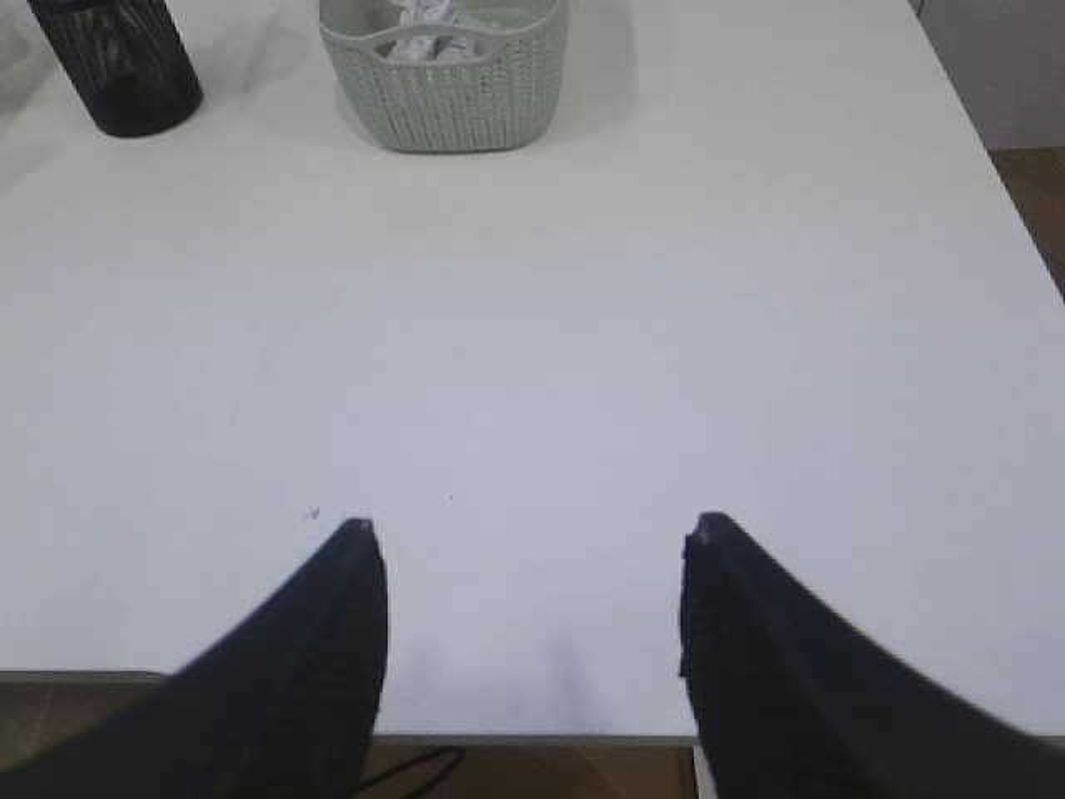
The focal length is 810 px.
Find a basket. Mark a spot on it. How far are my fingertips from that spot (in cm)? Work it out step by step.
Where the fingertips would meet: at (528, 539), depth ≈ 12.1 cm
Basket: at (493, 100), depth ≈ 51.3 cm
Ahead = object depth − fingertip depth = 51.3 − 12.1 = 39.2 cm
Right of the fingertips ≈ -2.6 cm
Down from the fingertips ≈ -19.3 cm
Total distance = √(ahead² + right² + down²) = √(39.2² + (-2.6)² + (-19.3)²) = 43.8 cm
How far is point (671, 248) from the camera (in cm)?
48.5
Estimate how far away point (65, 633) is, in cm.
36.7
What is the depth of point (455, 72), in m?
0.492
